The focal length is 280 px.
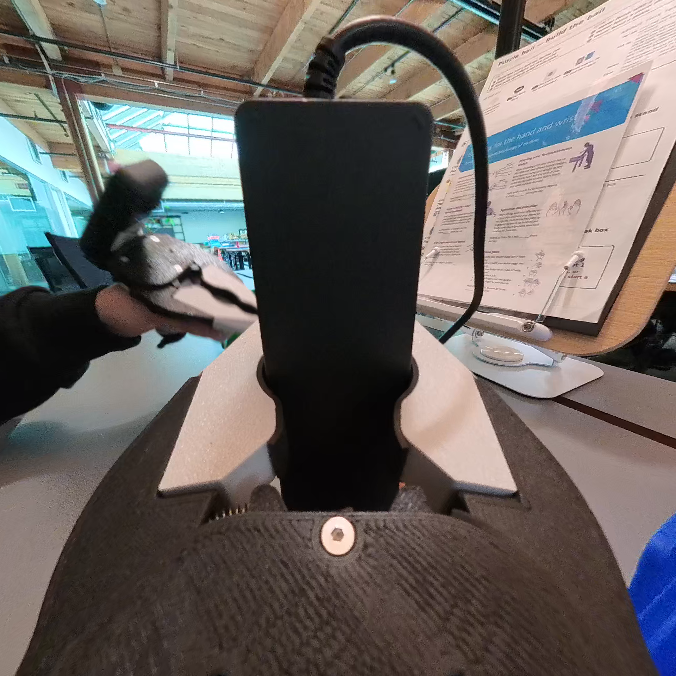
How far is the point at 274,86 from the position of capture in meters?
4.628

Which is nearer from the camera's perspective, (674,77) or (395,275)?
(395,275)

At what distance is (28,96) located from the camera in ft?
14.074

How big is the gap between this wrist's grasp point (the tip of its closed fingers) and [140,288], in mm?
205

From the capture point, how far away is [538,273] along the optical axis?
327 mm

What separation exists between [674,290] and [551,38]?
117.1 centimetres

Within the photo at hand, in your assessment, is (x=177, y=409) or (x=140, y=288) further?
(x=140, y=288)

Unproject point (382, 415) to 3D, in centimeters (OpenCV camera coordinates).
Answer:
(1.5, 2.6, 9.4)

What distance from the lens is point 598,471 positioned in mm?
249

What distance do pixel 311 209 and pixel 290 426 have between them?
0.218 feet

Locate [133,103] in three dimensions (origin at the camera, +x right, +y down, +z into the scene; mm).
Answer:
(-2924, -3363, 4065)

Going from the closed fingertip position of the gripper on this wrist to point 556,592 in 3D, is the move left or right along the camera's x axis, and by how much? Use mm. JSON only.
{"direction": "right", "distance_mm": 34}

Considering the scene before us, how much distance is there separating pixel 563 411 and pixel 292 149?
407 millimetres

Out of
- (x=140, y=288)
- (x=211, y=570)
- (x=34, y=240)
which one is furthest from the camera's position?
(x=34, y=240)

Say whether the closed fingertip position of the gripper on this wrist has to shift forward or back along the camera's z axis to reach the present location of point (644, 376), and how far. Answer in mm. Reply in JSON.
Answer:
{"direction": "forward", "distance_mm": 248}

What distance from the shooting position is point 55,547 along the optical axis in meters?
0.206

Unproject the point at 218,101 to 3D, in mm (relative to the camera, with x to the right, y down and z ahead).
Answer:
(-1890, -3743, 4497)

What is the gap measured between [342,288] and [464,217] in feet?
1.447

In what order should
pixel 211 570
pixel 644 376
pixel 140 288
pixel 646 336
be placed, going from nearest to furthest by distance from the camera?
1. pixel 211 570
2. pixel 140 288
3. pixel 644 376
4. pixel 646 336

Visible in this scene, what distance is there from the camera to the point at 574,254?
11.68 inches

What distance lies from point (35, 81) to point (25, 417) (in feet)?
18.956

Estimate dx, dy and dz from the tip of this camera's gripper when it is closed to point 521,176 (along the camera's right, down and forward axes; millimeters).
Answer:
(244, -200, 224)

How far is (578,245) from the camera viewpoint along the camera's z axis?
304 mm

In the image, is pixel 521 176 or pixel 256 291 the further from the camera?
pixel 521 176

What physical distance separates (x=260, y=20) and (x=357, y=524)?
525.6cm

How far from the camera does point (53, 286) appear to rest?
2.798 metres

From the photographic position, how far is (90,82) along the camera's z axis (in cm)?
376.7
